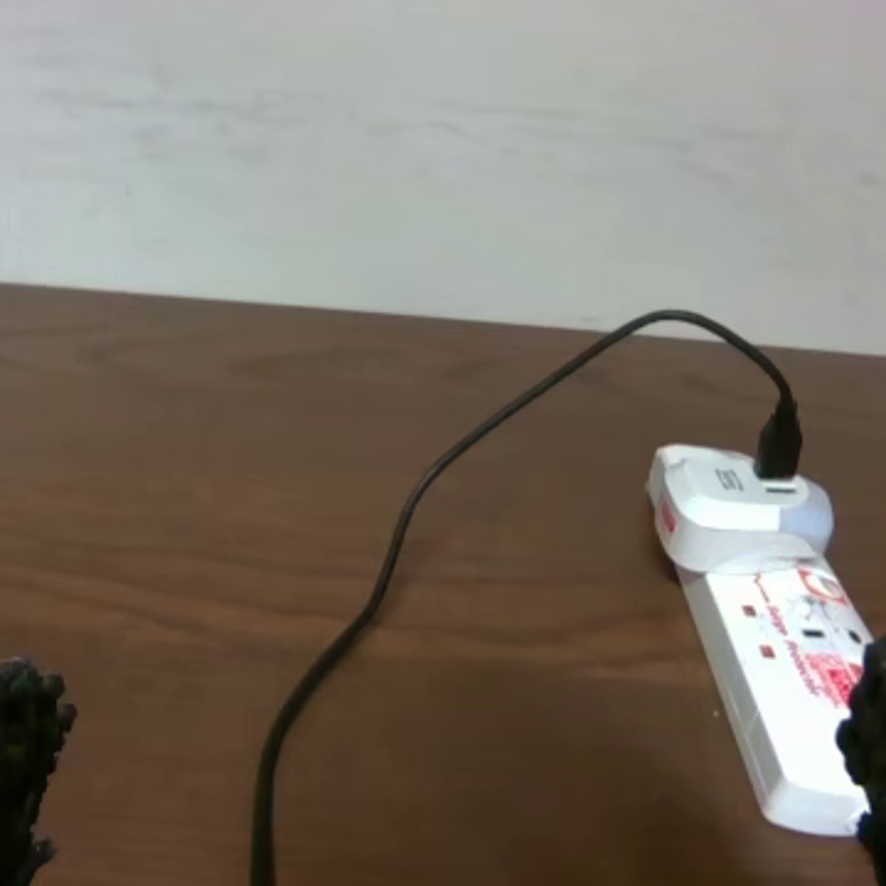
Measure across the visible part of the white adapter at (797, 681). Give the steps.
Physical size ≈ 15.6 cm
Edges: (721, 451), (849, 834)
Size in pixels = √((849 - 721)² + (834 - 451)²) = 404 px
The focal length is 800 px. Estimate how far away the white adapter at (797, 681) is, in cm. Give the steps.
Depth = focal length · physical size / size in pixels = 800 · 15.6 / 404 = 30.9 cm
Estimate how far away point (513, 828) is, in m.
0.259
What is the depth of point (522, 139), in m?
0.549
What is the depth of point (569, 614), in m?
0.347
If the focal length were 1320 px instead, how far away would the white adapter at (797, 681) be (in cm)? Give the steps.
Depth = focal length · physical size / size in pixels = 1320 · 15.6 / 404 = 51.0 cm
